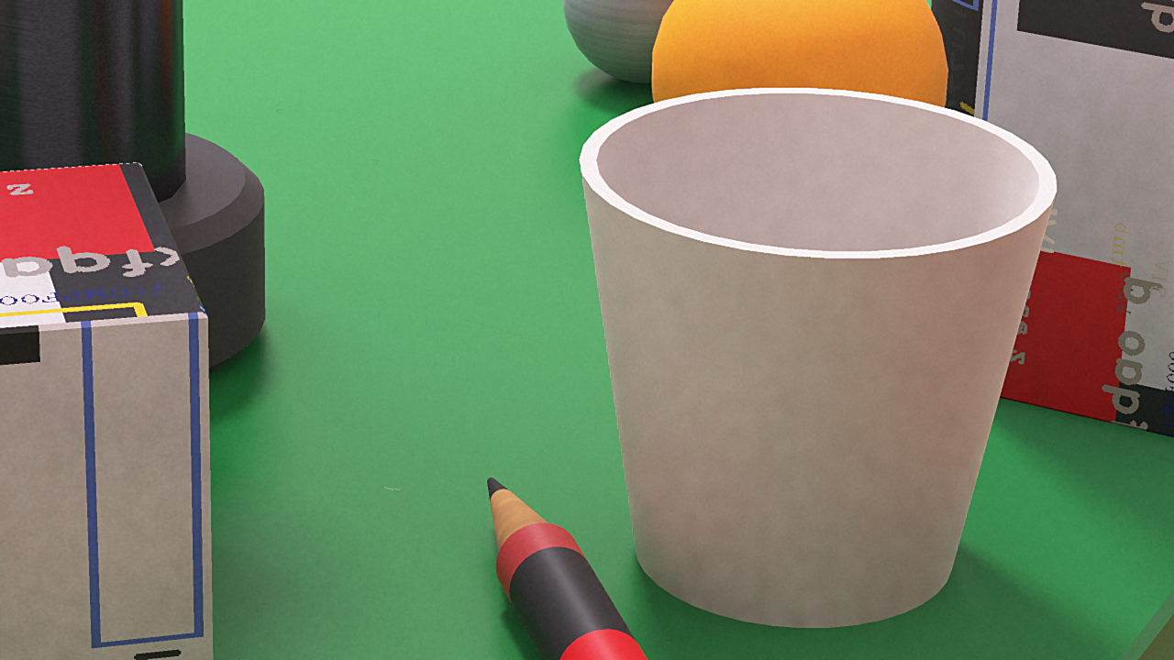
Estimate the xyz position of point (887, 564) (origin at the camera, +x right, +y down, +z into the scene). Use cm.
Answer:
(5.4, 4.2, 60.3)

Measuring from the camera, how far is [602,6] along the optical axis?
85.1cm

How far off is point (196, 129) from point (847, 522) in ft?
0.951

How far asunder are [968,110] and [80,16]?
259mm

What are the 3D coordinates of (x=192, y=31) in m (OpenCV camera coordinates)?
(-0.106, -0.080, 0.901)

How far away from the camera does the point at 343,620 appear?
23.76 inches

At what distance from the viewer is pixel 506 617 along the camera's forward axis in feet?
1.989

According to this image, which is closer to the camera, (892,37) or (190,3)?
(892,37)

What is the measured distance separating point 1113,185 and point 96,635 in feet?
0.753

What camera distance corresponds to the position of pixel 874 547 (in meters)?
0.599

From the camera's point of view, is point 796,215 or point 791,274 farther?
point 796,215

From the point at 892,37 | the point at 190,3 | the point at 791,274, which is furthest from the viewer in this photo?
the point at 190,3

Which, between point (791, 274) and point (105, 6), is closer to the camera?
point (791, 274)

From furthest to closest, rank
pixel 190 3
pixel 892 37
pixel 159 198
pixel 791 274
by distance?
1. pixel 190 3
2. pixel 892 37
3. pixel 159 198
4. pixel 791 274

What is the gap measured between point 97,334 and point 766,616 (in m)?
0.137

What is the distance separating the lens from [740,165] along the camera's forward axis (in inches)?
25.20

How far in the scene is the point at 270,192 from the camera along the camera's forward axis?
79.5 centimetres

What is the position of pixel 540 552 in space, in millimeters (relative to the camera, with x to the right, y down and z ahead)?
(-8, 40, 597)

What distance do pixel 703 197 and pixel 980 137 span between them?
0.054 meters

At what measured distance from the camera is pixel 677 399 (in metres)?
0.590

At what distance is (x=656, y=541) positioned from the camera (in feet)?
2.013

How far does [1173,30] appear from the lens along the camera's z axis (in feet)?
2.144

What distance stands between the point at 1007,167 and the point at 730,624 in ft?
0.323
